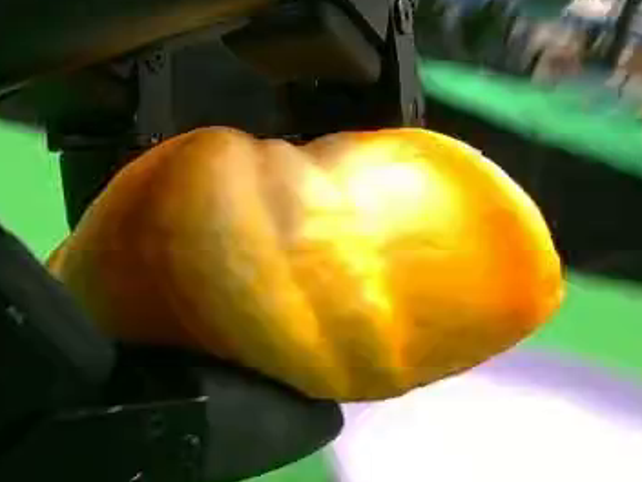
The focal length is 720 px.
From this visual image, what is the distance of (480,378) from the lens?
13.40 inches

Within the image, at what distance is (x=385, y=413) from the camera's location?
29.3cm

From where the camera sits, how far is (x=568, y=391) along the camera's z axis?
0.34 m

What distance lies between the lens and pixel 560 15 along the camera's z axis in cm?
168.8

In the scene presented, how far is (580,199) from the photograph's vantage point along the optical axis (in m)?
1.14

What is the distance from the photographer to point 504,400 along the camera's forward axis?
1.076 ft
